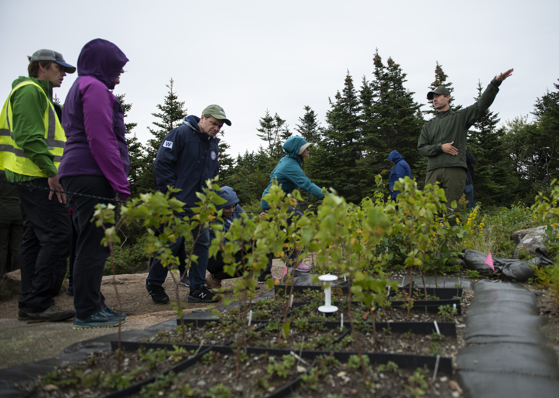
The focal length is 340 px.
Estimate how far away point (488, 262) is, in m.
2.979
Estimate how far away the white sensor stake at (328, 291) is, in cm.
221.7
